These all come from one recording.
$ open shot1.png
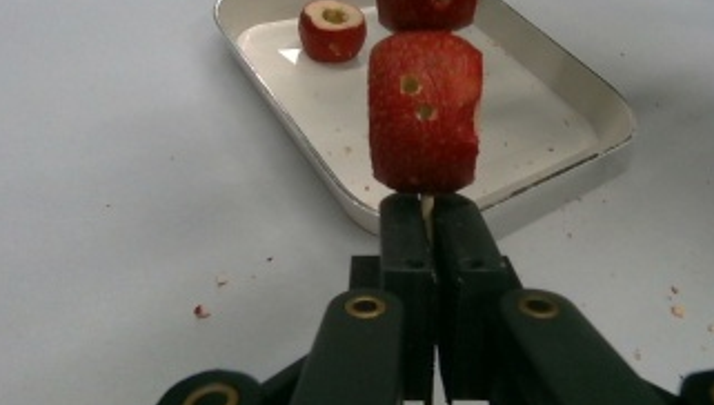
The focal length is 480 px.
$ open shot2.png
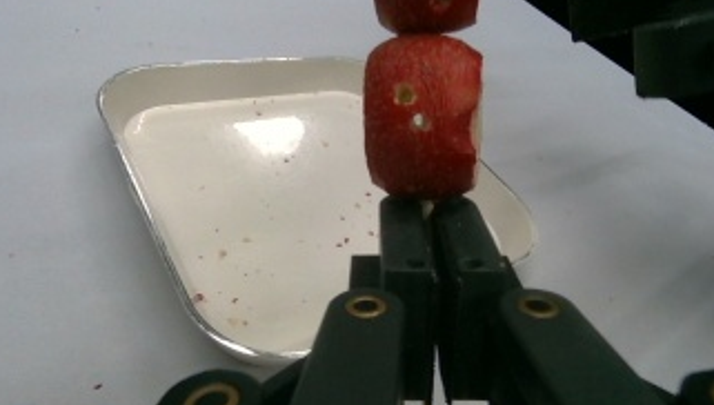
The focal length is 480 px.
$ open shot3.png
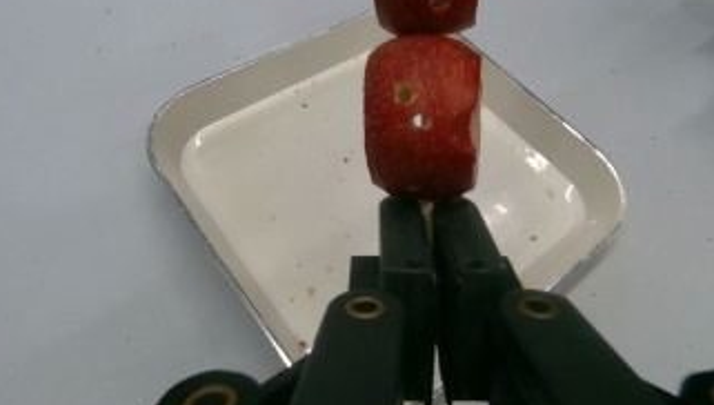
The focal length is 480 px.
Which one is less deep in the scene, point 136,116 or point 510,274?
Point 510,274
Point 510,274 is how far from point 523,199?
About 14 centimetres
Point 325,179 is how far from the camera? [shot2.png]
About 21 centimetres
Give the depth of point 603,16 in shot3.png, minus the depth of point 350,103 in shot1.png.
8 centimetres
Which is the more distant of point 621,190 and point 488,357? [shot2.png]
Point 621,190
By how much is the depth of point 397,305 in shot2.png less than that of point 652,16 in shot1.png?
26 centimetres
